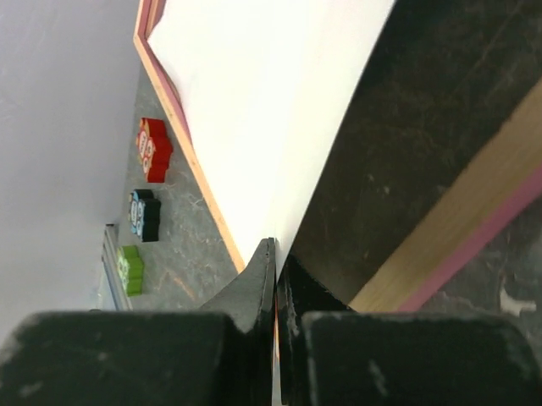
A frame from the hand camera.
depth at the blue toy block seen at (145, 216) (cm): 41.5
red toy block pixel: (153, 148)
